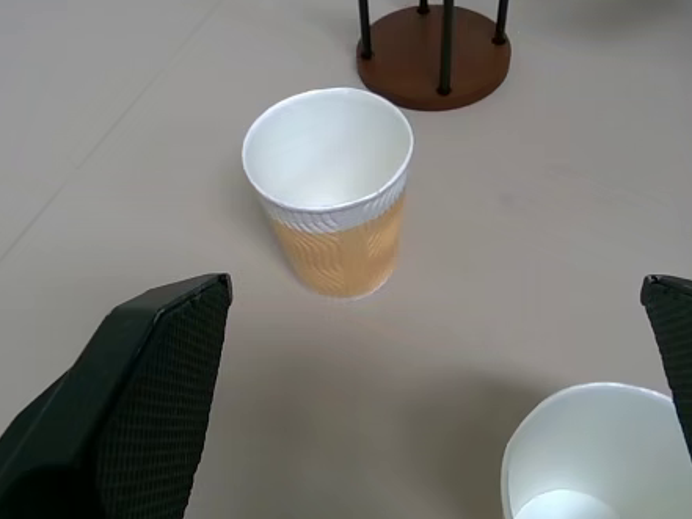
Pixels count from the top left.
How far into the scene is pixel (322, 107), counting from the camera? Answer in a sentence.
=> Judging by eye, pixel (322, 107) is 282 millimetres from the camera.
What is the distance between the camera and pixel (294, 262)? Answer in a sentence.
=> Pixel (294, 262) has a depth from the camera of 292 millimetres.
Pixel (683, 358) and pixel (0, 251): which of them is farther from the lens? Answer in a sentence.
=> Comparing pixel (0, 251) and pixel (683, 358), the more distant object is pixel (0, 251).
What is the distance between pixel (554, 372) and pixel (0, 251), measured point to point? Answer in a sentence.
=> Pixel (554, 372) and pixel (0, 251) sit about 313 millimetres from each other.
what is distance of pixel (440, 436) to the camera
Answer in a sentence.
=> Looking through the camera, pixel (440, 436) is about 274 millimetres away.
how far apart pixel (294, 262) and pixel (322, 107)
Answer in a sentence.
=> The distance of pixel (294, 262) from pixel (322, 107) is about 73 millimetres.
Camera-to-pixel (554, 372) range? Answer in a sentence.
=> Along the camera's viewing axis, pixel (554, 372) is 284 millimetres out.
